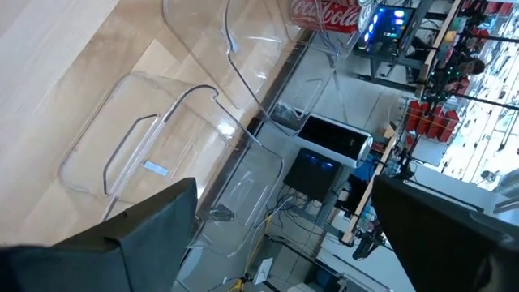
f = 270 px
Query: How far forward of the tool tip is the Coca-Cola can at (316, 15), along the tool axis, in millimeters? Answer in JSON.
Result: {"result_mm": 371}
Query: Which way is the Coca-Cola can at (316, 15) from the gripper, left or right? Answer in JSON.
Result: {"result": "right"}
